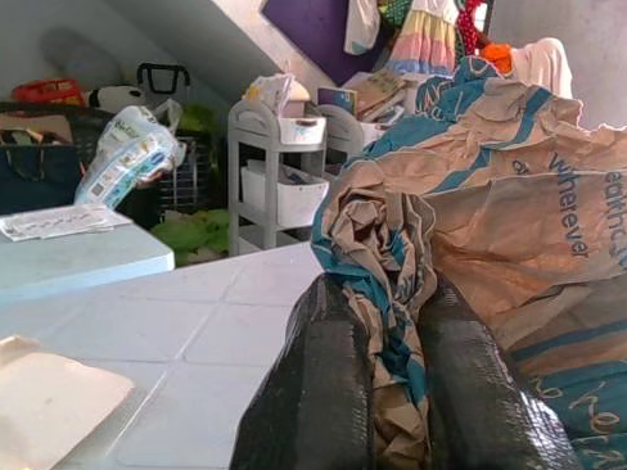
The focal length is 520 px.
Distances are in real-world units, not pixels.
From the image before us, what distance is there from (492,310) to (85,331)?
14.97 inches

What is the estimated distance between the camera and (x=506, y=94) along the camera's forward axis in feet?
0.41

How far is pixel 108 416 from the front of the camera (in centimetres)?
31.2

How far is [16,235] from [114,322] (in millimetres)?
1122

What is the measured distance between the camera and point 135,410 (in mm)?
320

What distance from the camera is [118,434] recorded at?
29.9cm

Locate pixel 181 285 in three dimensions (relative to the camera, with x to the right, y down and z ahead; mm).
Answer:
(-129, 50, 516)

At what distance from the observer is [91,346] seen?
39.2cm

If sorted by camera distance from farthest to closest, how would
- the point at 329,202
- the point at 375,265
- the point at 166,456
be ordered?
the point at 166,456 → the point at 329,202 → the point at 375,265

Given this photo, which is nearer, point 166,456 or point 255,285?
point 166,456

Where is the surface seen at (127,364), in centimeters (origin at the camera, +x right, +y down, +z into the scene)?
(-13.2, 9.1, 37.1)

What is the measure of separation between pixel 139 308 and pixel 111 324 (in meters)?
0.04

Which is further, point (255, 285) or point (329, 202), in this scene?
point (255, 285)

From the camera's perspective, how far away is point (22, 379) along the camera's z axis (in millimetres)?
339

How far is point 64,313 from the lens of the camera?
44.1 cm

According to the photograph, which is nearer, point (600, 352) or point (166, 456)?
point (600, 352)

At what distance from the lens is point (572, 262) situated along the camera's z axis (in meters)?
0.10

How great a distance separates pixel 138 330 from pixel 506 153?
1.218 ft

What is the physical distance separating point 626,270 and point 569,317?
14 mm

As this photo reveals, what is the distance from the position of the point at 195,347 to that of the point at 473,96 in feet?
1.07

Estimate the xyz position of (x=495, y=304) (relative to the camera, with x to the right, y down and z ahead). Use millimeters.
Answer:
(38, 15, 107)

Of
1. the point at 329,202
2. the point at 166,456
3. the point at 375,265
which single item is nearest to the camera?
the point at 375,265

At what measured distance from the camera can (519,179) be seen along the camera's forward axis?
109 mm
